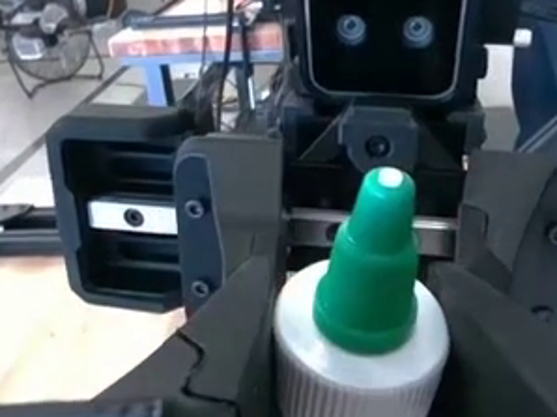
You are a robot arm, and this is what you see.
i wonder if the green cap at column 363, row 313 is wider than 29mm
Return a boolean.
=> false
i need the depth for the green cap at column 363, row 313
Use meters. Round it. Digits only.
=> 0.08
